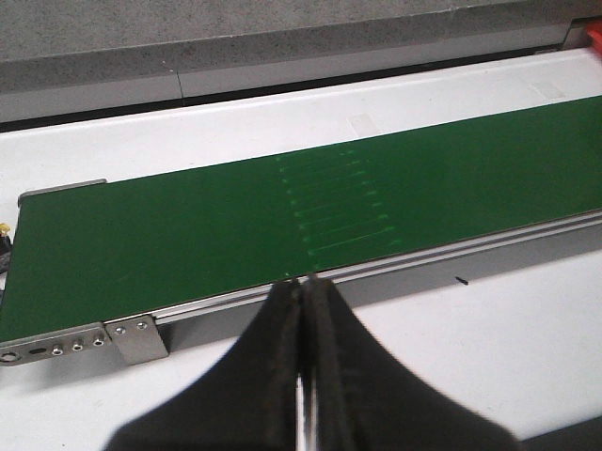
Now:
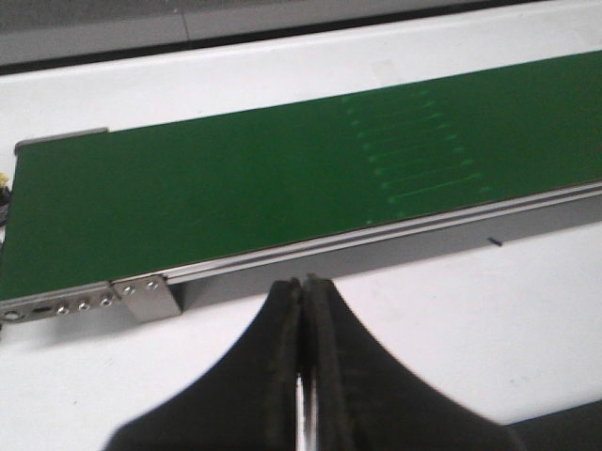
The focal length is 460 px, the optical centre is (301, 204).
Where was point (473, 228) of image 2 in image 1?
[443, 269]
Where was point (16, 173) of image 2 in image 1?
[18, 223]
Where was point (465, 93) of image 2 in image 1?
[431, 145]
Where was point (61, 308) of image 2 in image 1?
[56, 349]
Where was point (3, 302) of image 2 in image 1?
[2, 343]
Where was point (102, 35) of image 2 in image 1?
[101, 94]
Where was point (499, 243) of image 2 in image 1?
[466, 282]
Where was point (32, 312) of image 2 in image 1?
[28, 353]
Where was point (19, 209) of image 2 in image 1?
[20, 257]
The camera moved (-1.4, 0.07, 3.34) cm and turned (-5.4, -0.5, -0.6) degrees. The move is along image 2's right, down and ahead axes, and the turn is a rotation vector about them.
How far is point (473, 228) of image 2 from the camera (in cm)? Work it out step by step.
In image 1: (443, 269)
Lens distortion: small
With the camera's turn undone = (443, 269) rotated by (5.4, 0.5, 0.6) degrees = (446, 227)
Parallax in x = 446 - 473 = -27 px
Pixels from centre = 446 - 301 = 145 px
Depth = (focal length · move right - pixels from centre · move ahead) / parallax = (460 · (-1.4) - 145 · 3.34) / (-27) = (-644 - 484.3) / (-27) = -1128.3 / (-27) = 41.8 cm
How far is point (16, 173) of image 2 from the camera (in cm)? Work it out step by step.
In image 1: (18, 223)
Lens distortion: small
With the camera's turn undone = (18, 223) rotated by (5.4, 0.5, 0.6) degrees = (23, 177)
Parallax in x = 23 - 16 = 7 px, too small to triangulate
Estimated depth ≈ 37.6 cm
